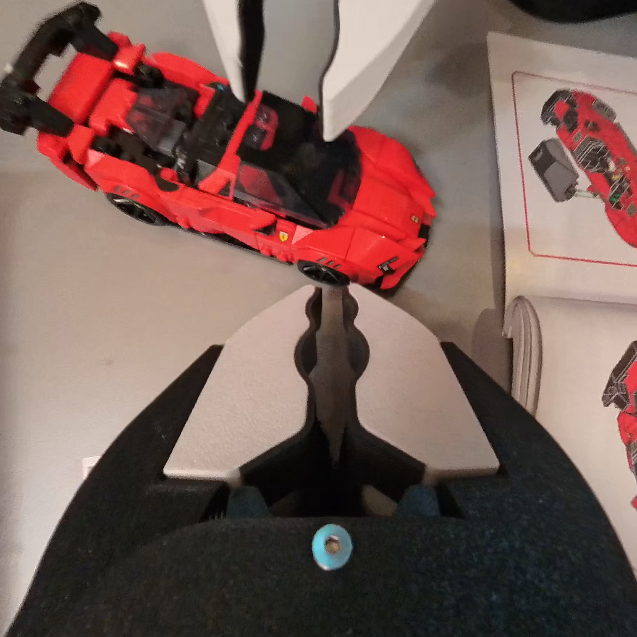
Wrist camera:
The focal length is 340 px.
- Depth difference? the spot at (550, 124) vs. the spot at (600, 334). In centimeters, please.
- 5.1 centimetres
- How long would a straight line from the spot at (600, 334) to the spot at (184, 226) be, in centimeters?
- 19.3 centimetres
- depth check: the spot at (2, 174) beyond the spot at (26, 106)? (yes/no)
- yes
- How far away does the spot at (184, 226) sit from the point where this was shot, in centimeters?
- 15.9 centimetres
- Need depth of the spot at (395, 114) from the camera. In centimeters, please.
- 19.0 centimetres
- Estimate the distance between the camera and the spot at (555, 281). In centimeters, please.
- 17.1 centimetres
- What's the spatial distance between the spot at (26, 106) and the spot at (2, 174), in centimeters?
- 5.8 centimetres
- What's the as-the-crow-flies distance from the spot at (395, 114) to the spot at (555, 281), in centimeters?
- 12.8 centimetres
